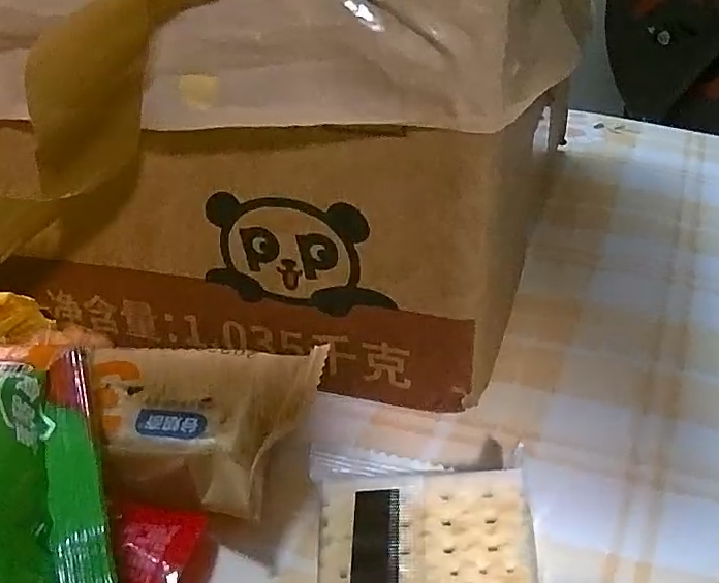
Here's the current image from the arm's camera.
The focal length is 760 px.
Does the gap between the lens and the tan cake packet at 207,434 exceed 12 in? no
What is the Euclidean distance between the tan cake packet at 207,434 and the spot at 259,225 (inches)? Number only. 2.2
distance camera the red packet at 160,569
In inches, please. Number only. 6.4
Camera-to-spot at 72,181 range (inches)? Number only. 7.3
